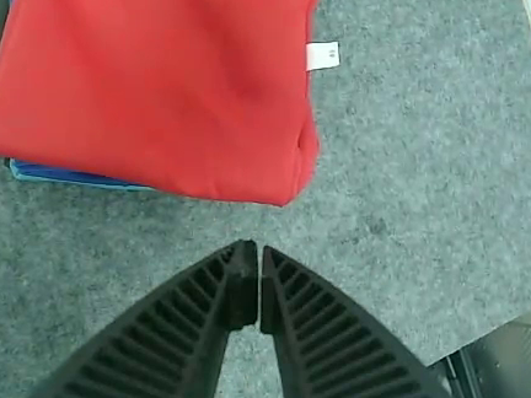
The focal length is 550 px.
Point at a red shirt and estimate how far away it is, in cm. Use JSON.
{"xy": [150, 62], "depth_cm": 25.3}
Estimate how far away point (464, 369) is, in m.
1.24
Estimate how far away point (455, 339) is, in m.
0.40
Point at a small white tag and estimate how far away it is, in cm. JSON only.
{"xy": [322, 53], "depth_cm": 27.5}
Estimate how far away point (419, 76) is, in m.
0.41
